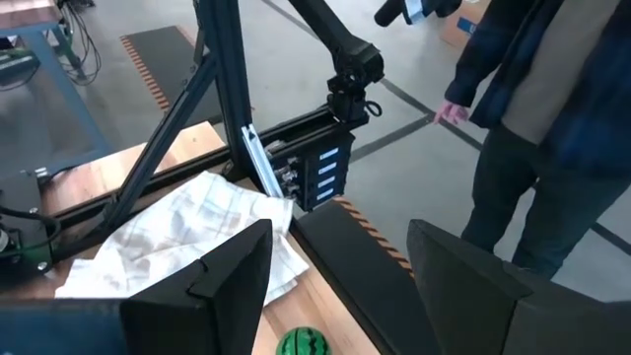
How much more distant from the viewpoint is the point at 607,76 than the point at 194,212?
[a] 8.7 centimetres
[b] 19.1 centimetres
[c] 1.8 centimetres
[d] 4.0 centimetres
a
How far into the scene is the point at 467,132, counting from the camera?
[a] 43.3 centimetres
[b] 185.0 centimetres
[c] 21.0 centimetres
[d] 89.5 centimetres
b
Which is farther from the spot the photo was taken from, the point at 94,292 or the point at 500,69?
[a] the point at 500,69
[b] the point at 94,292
a
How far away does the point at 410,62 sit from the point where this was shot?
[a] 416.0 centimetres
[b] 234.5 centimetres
b
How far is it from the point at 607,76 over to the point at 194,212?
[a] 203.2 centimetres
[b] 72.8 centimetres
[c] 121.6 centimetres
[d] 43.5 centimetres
b
